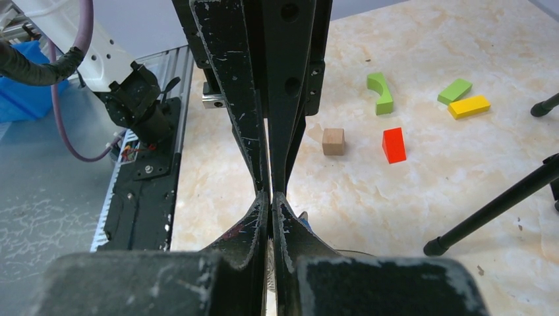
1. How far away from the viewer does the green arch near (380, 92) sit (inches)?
Roughly 19.2 in
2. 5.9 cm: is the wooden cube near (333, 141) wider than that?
Nope
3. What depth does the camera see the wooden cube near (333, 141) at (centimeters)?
Roughly 42.0 cm
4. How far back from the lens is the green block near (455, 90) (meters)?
Roughly 0.446 m
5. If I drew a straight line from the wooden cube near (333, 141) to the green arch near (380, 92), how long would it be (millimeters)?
Roughly 144 mm
